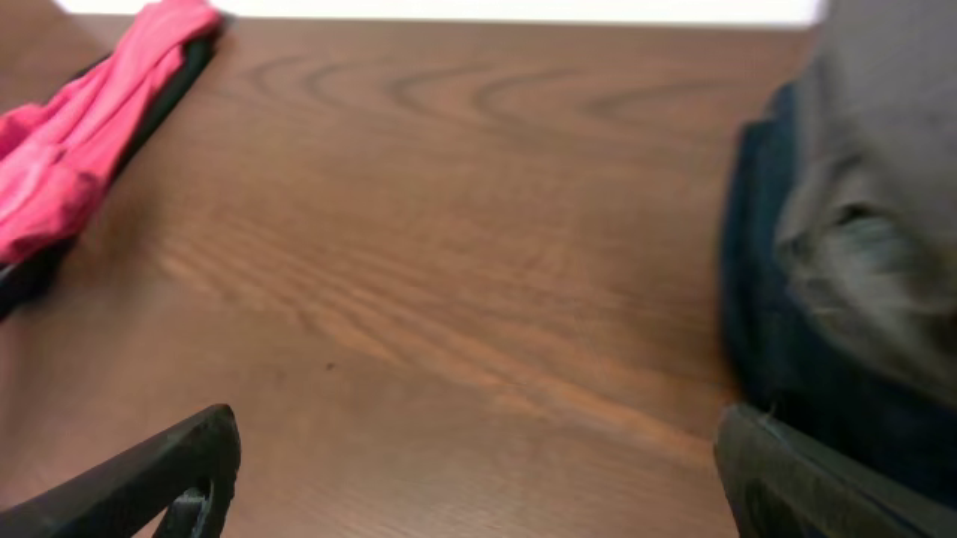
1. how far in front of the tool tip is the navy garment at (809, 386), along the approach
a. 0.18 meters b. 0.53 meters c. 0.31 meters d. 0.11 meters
d. 0.11 meters
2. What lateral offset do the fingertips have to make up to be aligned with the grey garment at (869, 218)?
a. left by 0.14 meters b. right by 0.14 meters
b. right by 0.14 meters
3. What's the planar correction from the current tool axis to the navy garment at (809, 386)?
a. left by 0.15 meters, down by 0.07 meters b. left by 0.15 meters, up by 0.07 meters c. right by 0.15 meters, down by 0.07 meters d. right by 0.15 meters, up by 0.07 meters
c. right by 0.15 meters, down by 0.07 meters
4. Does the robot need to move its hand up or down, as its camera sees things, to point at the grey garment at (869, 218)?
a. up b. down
a. up
